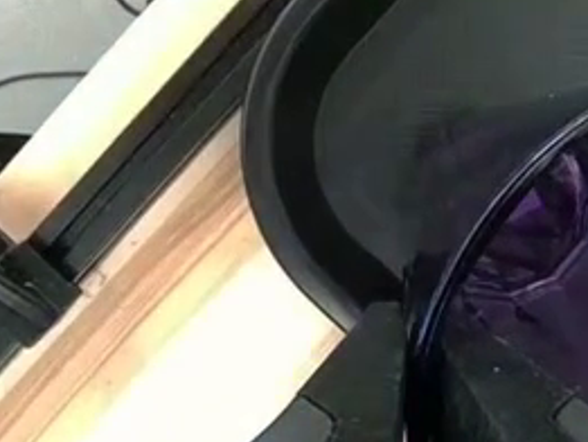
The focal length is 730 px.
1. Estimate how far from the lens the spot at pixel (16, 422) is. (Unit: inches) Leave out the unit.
10.8
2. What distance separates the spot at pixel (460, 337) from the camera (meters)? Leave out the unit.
0.091
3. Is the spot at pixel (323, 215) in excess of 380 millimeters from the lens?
No.
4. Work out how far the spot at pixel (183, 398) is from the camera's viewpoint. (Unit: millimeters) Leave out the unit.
268
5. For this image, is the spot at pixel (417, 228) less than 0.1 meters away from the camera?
No.
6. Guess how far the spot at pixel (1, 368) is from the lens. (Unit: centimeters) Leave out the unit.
26.7
